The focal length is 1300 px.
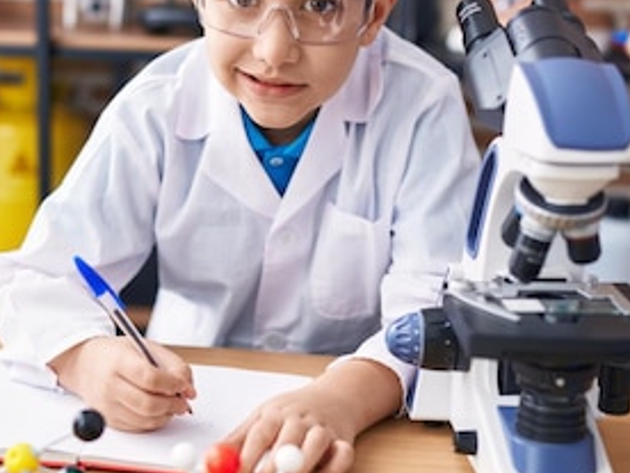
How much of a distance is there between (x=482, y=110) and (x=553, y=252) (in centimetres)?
14

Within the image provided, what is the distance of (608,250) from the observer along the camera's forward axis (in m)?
2.59

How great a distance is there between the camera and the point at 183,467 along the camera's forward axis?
1080mm

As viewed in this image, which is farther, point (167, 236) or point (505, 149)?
point (167, 236)

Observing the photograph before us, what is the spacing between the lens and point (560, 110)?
0.96m

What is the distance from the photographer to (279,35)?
4.21ft

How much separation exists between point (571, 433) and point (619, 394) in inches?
2.7

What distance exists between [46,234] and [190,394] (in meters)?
0.31

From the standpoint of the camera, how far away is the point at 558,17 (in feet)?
3.56

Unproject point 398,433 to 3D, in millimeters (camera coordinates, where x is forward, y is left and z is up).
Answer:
(1217, -77, -183)

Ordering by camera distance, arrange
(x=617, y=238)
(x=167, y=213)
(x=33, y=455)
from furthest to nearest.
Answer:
1. (x=617, y=238)
2. (x=167, y=213)
3. (x=33, y=455)

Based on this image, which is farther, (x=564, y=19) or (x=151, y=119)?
(x=151, y=119)

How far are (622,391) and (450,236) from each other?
420 mm

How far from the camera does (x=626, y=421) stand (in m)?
1.25

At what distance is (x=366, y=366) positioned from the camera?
1.27 m

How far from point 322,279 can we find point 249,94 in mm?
271

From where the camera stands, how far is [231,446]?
1.09 m

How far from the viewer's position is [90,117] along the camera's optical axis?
9.99 ft

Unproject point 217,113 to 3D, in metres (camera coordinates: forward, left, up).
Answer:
(1.52, 0.11, 0.14)

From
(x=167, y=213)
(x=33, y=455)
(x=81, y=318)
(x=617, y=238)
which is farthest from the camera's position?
(x=617, y=238)

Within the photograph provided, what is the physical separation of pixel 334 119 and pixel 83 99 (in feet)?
5.40

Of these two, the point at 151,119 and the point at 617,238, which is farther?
the point at 617,238

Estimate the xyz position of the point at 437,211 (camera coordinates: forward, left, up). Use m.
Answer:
(1.47, -0.14, 0.03)
